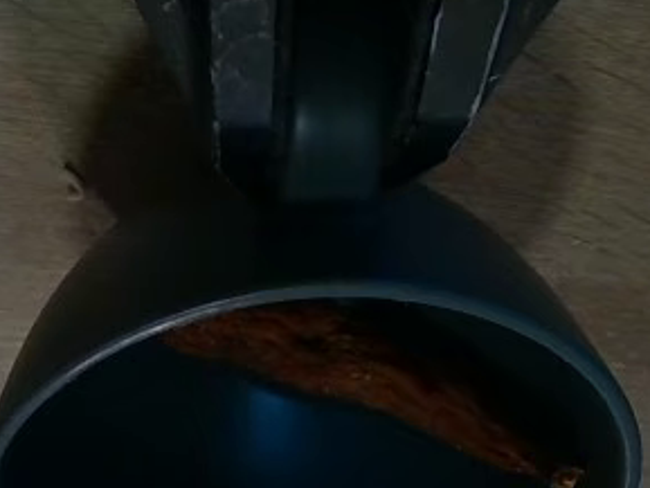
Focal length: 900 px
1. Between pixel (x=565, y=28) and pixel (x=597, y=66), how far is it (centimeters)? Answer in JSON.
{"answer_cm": 1.2}
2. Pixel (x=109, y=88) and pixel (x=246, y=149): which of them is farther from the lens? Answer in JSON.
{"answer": "pixel (x=109, y=88)"}
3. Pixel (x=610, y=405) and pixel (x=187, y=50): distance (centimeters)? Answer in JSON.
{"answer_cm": 8.2}
